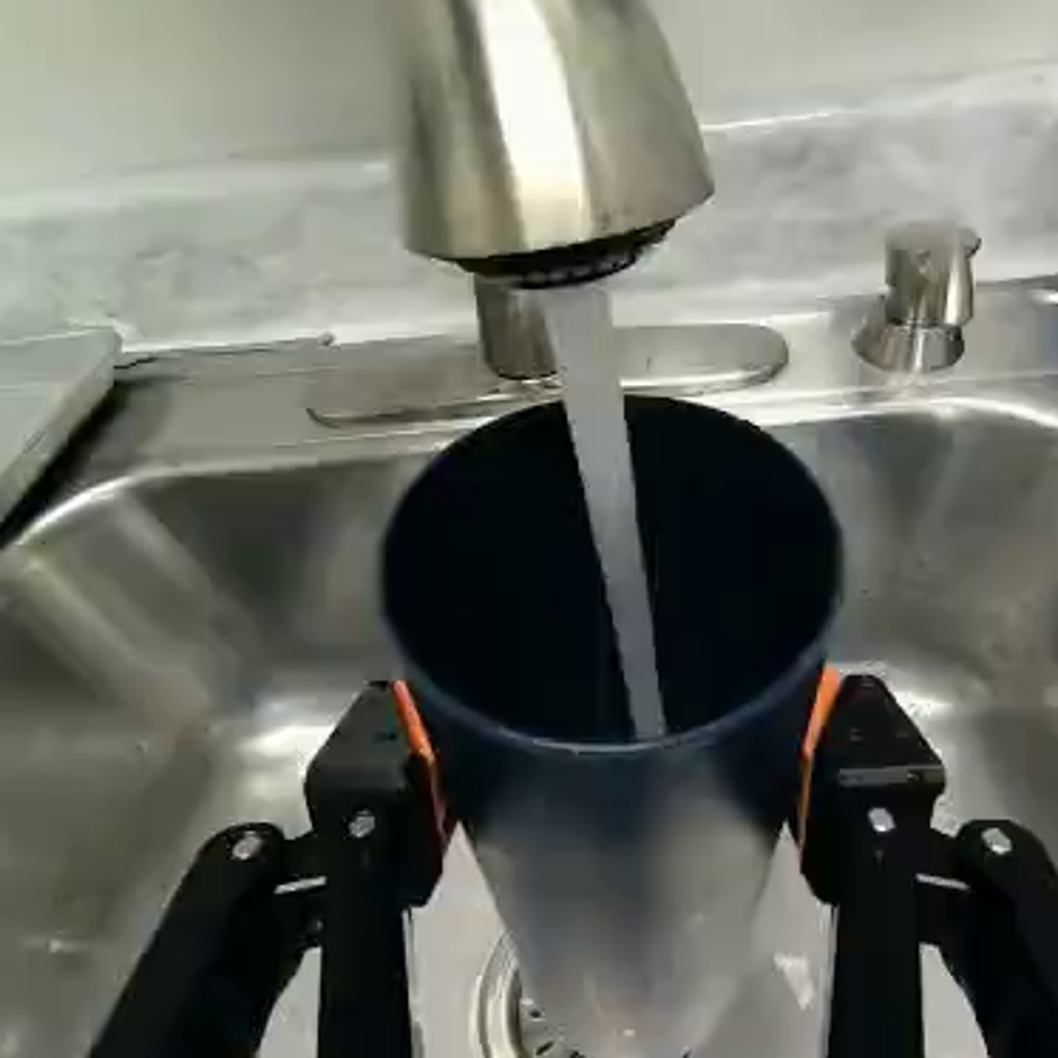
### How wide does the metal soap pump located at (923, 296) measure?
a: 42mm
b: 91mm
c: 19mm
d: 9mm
a

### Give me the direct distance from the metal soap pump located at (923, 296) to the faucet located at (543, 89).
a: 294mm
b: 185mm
a

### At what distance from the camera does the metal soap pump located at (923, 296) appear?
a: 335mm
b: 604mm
a

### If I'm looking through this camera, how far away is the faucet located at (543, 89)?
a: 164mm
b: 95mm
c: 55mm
b

